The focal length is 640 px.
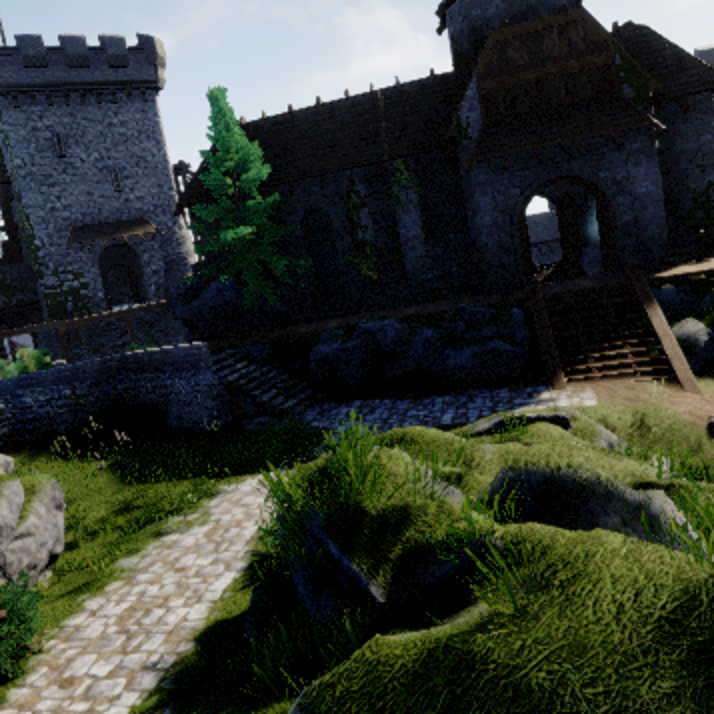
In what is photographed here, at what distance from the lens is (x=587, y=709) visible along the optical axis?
13.8 ft

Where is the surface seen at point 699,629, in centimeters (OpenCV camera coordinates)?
(219, 175, 442)

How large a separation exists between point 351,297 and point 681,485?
19084 millimetres

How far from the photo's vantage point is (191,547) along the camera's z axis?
34.7 feet

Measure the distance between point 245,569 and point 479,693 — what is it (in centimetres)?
554

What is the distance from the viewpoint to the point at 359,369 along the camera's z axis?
20.9 meters

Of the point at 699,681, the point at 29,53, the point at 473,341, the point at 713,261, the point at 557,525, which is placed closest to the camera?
the point at 699,681

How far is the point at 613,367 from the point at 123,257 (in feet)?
109

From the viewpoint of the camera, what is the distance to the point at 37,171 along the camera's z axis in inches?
1478

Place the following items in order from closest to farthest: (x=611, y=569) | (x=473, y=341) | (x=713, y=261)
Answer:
(x=611, y=569)
(x=473, y=341)
(x=713, y=261)

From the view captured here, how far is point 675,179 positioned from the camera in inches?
978

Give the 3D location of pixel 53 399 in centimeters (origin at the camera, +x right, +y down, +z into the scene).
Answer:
(-961, 127, 1949)

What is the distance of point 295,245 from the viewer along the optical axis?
27730 millimetres

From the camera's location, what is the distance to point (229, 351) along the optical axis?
71.1 ft

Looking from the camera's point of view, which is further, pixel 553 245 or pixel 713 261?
pixel 553 245

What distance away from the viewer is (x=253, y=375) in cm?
2048

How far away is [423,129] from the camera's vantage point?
25975mm

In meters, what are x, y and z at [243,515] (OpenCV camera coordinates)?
(-2.16, 2.88, 11.84)

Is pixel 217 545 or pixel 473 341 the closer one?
pixel 217 545

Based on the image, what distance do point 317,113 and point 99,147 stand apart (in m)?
19.2

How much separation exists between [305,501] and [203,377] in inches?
513

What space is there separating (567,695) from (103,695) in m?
4.86

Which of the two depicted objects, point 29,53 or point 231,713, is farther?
point 29,53
